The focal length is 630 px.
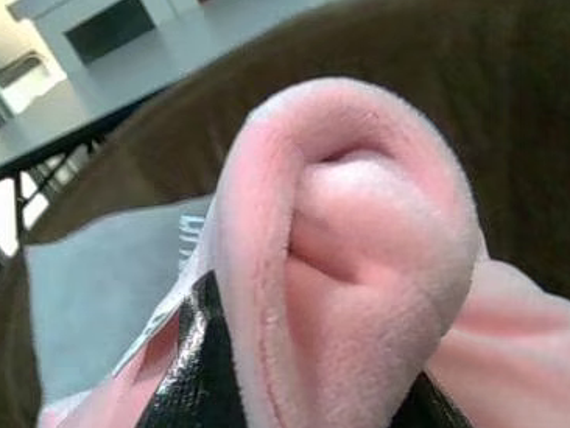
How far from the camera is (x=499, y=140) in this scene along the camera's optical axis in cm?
59.9

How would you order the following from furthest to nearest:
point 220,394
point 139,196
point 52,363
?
point 139,196, point 52,363, point 220,394

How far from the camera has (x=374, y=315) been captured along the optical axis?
2.46 inches

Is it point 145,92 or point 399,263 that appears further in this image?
point 145,92

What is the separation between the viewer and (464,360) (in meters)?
0.108

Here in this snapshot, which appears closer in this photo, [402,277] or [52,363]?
[402,277]

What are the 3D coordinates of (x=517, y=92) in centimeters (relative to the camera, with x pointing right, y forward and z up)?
(20.3, 58.2, 10.6)

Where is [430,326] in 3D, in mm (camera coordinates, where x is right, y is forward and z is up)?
(14, 64, -11)

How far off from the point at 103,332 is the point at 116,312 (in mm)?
21

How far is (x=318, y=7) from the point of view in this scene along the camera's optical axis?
0.743 m

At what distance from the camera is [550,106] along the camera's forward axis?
55.6 cm

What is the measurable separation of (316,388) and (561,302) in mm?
82

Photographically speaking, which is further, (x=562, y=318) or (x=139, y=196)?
(x=139, y=196)

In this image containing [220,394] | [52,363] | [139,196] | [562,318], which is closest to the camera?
[220,394]

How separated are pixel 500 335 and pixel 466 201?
1.93 inches

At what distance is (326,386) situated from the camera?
0.060 metres

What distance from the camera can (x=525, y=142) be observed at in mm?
580

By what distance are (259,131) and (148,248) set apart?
0.527m

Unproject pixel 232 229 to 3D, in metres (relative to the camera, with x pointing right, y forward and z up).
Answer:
(-0.005, 0.064, -0.002)

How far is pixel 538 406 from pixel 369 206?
0.058 meters

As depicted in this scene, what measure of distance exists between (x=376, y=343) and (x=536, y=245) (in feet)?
1.906

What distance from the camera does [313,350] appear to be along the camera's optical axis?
61 mm

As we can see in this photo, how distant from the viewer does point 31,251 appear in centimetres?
67.3
